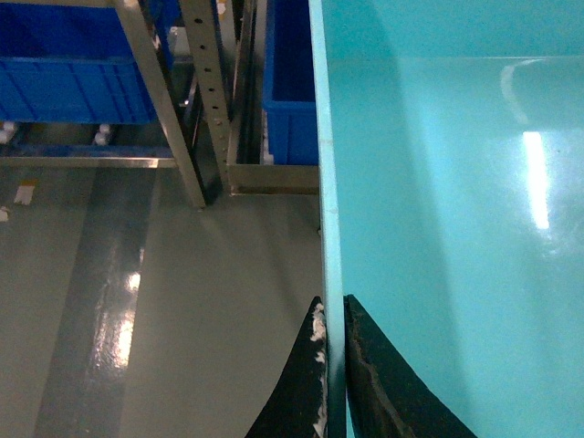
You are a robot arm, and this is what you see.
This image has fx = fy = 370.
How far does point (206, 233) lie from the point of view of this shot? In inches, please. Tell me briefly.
Close to 40.4 in.
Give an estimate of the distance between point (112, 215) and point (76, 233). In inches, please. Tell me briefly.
Straight line: 4.1 in.
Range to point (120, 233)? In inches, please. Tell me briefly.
About 39.9 in from the camera.
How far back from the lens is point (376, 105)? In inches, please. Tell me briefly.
Roughly 8.5 in.
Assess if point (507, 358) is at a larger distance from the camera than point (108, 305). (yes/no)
no
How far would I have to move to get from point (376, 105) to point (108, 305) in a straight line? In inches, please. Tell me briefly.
Around 36.7 in.
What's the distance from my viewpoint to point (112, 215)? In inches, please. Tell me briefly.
40.6 in from the camera.
